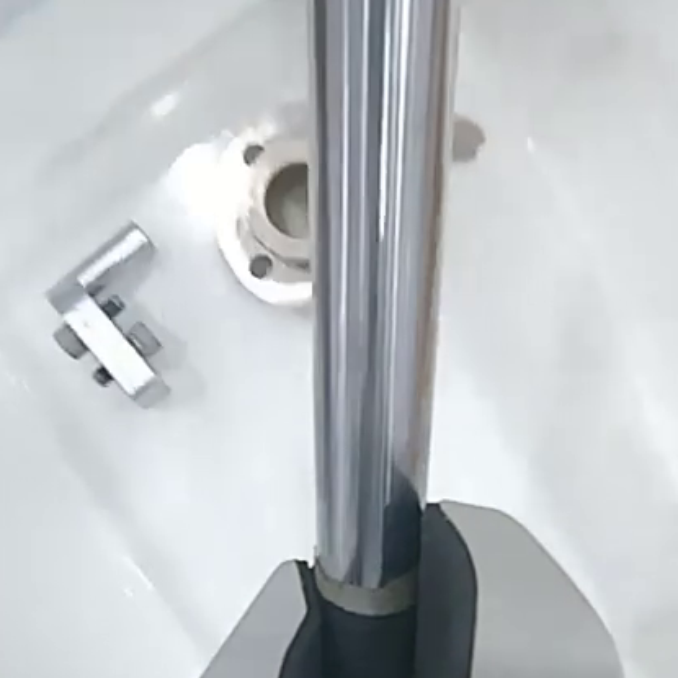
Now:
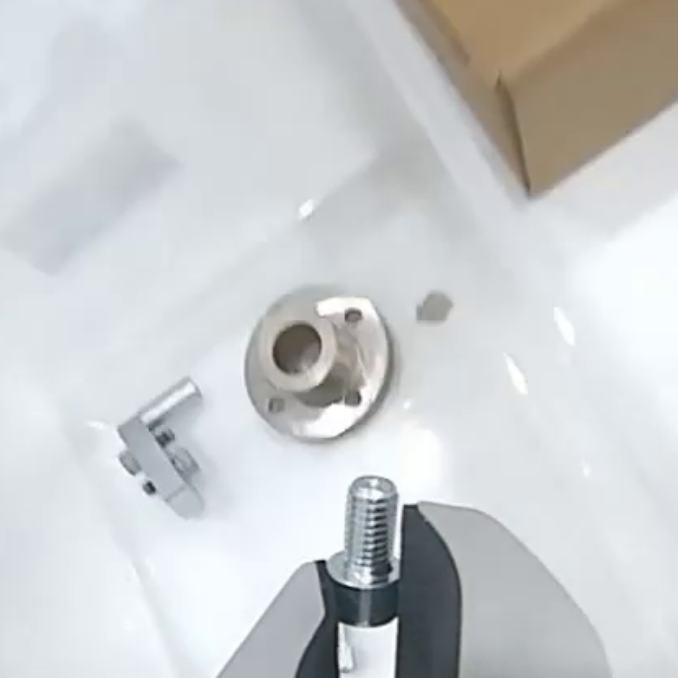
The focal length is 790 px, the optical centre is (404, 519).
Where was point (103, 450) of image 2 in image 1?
[30, 326]
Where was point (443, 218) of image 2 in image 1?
[479, 26]
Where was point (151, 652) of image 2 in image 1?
[123, 565]
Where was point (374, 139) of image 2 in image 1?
out of view
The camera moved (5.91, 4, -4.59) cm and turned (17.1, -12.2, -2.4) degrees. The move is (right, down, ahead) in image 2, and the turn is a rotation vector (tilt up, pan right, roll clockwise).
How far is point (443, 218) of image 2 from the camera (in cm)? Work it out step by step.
Match in image 1: (479, 26)
Lens distortion: too large to triangulate
Estimated depth ≈ 27.9 cm
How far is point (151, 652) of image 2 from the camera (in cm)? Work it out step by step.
Match in image 1: (123, 565)
Lens distortion: small
Without the rotation = (123, 565) rotated by (-17.1, 12.2, 2.4) degrees = (285, 796)
Shift in y = 796 - 652 = 144 px
Pixels from centre = 796 - 519 = 277 px
Depth = (focal length * move down - pixels from centre * move ahead) / shift = (790 * 4 - 277 * (-4.59)) / 144 = (3160 - (-1271.43)) / 144 = 4431.43 / 144 = 30.8 cm
